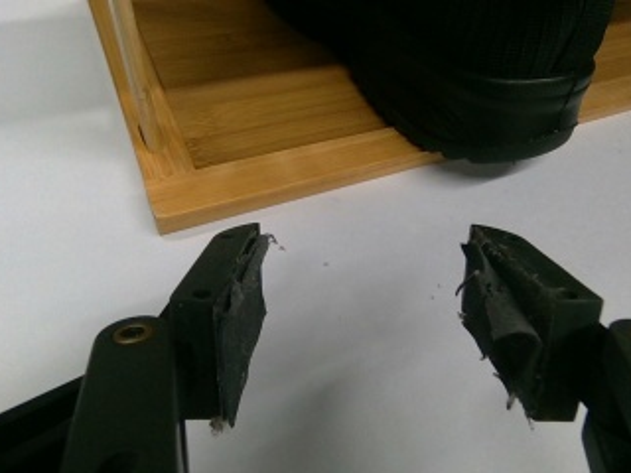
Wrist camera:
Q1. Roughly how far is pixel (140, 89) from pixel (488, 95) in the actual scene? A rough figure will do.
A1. Around 13 cm.

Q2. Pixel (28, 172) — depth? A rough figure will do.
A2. It's 18 cm away.

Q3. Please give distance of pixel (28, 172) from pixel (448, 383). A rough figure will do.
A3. Just about 18 cm.

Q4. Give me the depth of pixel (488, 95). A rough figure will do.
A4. Maybe 17 cm.

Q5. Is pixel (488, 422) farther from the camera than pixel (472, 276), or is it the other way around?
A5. Probably pixel (488, 422).

